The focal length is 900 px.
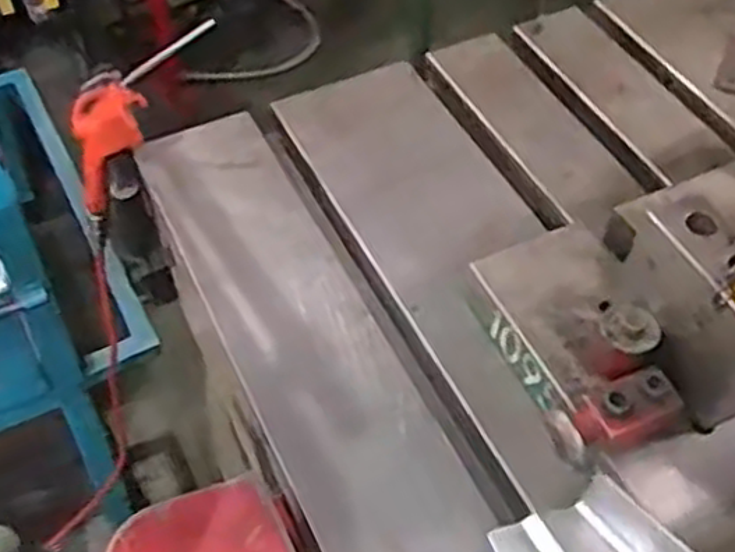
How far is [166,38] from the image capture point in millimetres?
2011

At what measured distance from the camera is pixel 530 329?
651mm

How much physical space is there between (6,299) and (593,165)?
575 mm

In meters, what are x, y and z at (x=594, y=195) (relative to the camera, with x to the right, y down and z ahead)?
(0.196, -0.070, 0.786)

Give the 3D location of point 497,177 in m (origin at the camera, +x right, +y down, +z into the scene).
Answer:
(0.109, -0.083, 0.761)

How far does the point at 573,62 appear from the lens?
2.867 ft

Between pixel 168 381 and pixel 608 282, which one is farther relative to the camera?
pixel 168 381

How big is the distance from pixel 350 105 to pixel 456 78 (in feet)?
0.393

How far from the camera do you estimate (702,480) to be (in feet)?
1.913

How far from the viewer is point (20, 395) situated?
975 millimetres

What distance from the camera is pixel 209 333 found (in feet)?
2.425

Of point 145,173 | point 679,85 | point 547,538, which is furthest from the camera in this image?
point 679,85

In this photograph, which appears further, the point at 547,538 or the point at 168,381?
the point at 168,381

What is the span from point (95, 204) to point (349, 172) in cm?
24.2

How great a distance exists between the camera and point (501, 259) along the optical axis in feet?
2.230

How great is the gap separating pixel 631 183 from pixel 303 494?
0.382 metres

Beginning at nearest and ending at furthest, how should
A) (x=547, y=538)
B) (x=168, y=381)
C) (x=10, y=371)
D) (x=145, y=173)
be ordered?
1. (x=547, y=538)
2. (x=145, y=173)
3. (x=10, y=371)
4. (x=168, y=381)

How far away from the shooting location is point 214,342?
73.9 centimetres

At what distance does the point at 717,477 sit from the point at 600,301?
0.141m

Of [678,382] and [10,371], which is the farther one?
[10,371]

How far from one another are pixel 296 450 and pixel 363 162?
0.260 m

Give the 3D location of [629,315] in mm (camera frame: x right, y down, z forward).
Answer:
(170, 25, 595)

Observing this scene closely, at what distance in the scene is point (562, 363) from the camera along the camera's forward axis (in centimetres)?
64.3
